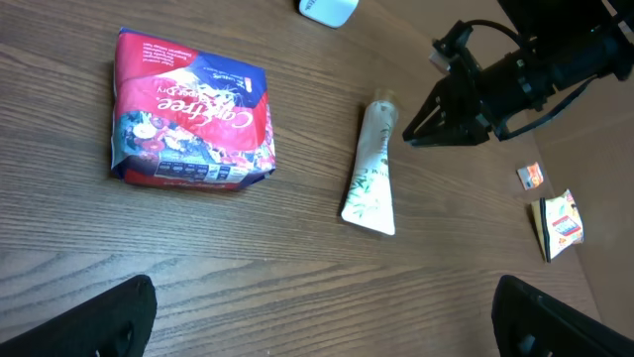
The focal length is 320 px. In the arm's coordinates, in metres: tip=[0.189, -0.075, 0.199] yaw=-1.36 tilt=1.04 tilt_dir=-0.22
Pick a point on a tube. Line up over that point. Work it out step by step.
Tube: at (369, 212)
Spot straight below the gripper: (158, 315)
Gap right in the picture ≈ 0.214 m
Gap up in the picture ≈ 0.125 m
Picture right, in the arm's axes = (cos(yaw), sin(yaw)) = (cos(-1.36), sin(-1.36)) = (0.209, -0.978)
Picture up, in the arm's axes = (-sin(yaw), cos(yaw)) = (0.978, 0.209)
Move = gap right × picture right + gap up × picture up = 0.214 × (0.209, -0.978) + 0.125 × (0.978, 0.209) = (0.167, -0.183) m
Target = tip + move = (0.189, -0.075) + (0.167, -0.183) = (0.356, -0.258) m
Distance to move = √(0.167² + (-0.183)²) = 0.248 m
Lined up already (within 0.02 m)? 0.248 ≥ 0.02, so no
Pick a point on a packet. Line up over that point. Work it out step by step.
Packet: at (192, 128)
Spot straight below the gripper: (158, 315)
Gap right in the picture ≈ -0.015 m (as if seen from straight overhead; perspective puts the point's pixel right of the landing spot)
Gap up in the picture ≈ 0.136 m
Picture right, in the arm's axes = (cos(yaw), sin(yaw)) = (cos(-1.36), sin(-1.36)) = (0.209, -0.978)
Picture up, in the arm's axes = (-sin(yaw), cos(yaw)) = (0.978, 0.209)
Move = gap right × picture right + gap up × picture up = -0.015 × (0.209, -0.978) + 0.136 × (0.978, 0.209) = (0.130, 0.043) m
Target = tip + move = (0.189, -0.075) + (0.130, 0.043) = (0.319, -0.032) m
Distance to move = √(0.130² + 0.043²) = 0.137 m
Lined up already (within 0.02 m)? 0.137 ≥ 0.02, so no
